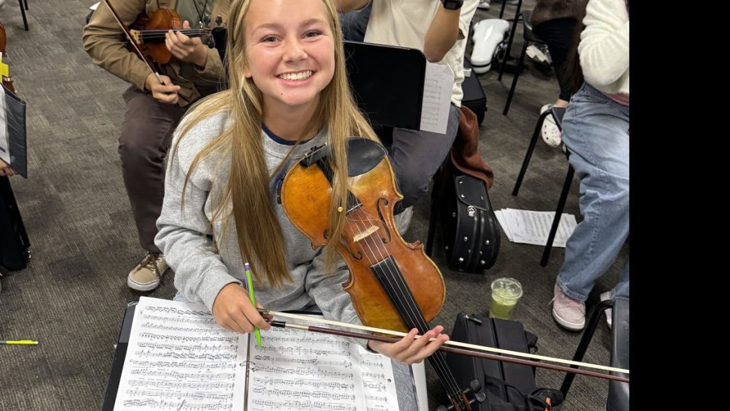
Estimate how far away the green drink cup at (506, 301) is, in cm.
217.6
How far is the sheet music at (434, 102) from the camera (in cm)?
191.4
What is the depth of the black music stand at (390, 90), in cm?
185.6
